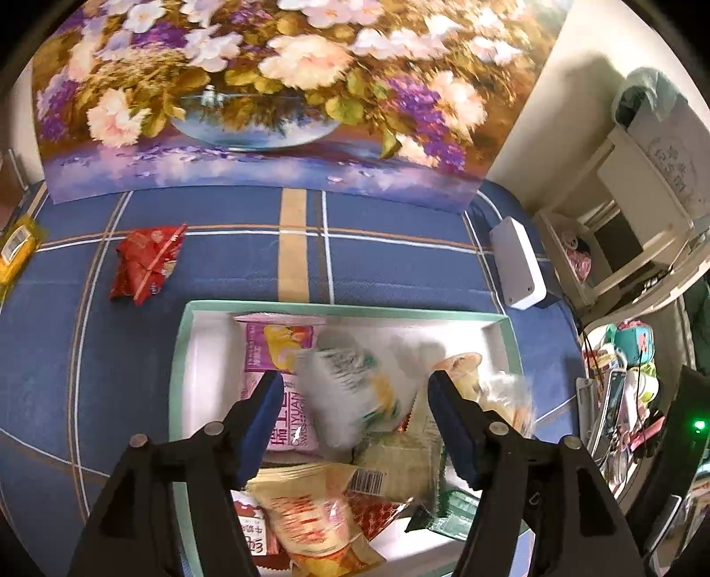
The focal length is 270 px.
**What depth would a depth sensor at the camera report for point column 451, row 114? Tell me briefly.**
I'd estimate 220 mm.

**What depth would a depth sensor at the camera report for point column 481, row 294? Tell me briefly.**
I'd estimate 291 mm.

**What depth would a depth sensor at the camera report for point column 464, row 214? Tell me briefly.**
I'd estimate 346 mm.

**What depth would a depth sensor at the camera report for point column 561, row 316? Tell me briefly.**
I'd estimate 329 mm.

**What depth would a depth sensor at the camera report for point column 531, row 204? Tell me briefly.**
I'd estimate 463 mm.

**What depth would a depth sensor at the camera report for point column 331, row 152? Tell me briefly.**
I'd estimate 249 mm.

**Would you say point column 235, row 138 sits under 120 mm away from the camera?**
No

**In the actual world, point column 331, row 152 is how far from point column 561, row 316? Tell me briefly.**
The distance is about 391 mm.

